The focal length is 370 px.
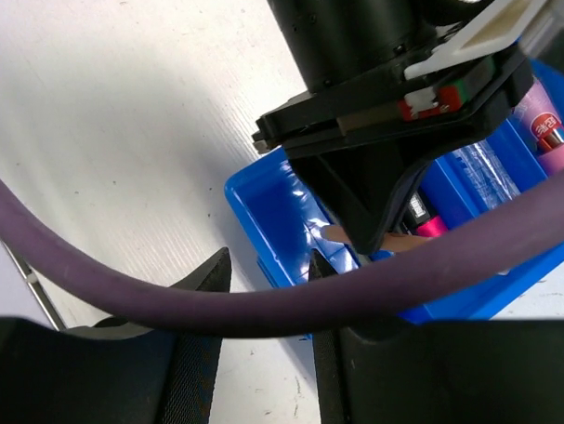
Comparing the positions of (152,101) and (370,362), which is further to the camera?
(152,101)

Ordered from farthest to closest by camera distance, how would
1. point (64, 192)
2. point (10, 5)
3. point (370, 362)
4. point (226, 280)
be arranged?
1. point (10, 5)
2. point (64, 192)
3. point (226, 280)
4. point (370, 362)

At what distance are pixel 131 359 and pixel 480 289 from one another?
1.054 ft

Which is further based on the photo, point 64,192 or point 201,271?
point 64,192

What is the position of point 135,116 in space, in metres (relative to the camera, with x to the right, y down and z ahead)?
(-0.144, -0.093, 0.358)

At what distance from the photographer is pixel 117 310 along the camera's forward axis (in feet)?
0.230

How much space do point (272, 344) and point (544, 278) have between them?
0.292 metres

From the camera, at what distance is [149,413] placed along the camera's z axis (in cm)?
6.5

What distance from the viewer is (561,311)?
37.1cm

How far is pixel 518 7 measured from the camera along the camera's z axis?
0.096 metres

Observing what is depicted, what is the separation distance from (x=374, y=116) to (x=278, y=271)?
16.0 centimetres

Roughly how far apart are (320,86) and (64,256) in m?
0.111

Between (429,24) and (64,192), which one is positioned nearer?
(429,24)

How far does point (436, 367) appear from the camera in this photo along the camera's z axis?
0.106 feet

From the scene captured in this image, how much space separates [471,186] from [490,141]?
0.046m

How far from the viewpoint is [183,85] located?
0.367 meters

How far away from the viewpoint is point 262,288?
1.130ft

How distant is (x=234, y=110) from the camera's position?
0.369 m

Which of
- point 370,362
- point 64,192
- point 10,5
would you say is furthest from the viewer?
point 10,5

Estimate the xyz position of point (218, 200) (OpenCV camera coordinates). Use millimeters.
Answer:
(-61, -11, 353)

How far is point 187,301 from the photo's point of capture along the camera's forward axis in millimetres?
69

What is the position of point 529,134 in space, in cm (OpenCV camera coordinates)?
(24.9, -7.8, 36.2)

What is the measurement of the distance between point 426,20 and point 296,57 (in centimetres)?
5.0
